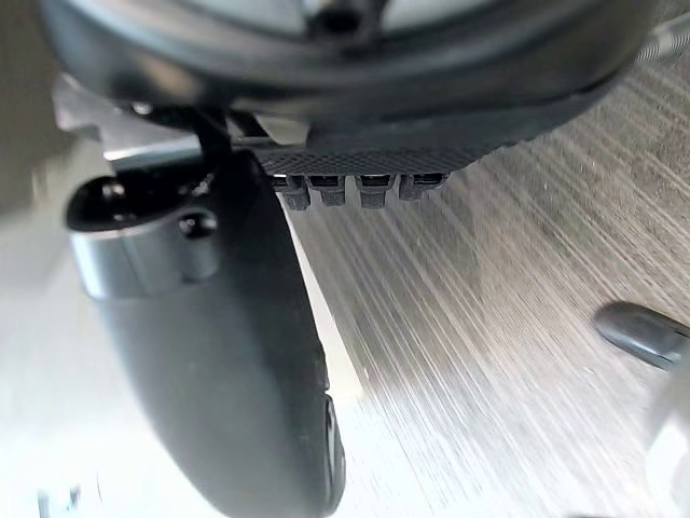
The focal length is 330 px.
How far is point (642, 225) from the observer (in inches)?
19.08

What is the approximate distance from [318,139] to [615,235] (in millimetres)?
608

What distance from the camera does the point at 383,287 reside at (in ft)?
2.430

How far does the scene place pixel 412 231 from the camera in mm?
719

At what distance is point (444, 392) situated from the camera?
0.627 meters

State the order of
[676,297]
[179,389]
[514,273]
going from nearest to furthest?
[179,389]
[676,297]
[514,273]

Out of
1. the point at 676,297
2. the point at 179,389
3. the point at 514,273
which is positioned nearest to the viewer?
the point at 179,389

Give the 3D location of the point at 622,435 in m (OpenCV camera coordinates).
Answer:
(0.397, 0.251, 0.465)

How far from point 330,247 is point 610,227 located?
0.574 m

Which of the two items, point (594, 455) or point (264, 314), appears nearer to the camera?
point (264, 314)

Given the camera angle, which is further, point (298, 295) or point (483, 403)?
point (483, 403)

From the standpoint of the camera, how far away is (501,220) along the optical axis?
0.608 metres

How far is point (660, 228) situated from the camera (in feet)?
1.543

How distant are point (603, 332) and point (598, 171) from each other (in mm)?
259

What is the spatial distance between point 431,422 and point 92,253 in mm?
694

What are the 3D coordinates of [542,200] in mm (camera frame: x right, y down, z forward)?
(340, -110, 571)

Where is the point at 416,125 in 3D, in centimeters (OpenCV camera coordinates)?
(1.1, -2.3, 5.5)

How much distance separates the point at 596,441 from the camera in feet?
1.576

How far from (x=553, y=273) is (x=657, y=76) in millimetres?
341

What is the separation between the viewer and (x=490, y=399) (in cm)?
57.7

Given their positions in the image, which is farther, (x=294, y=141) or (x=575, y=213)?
(x=575, y=213)

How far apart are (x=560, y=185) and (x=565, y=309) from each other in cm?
21.1

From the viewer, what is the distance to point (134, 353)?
50 millimetres
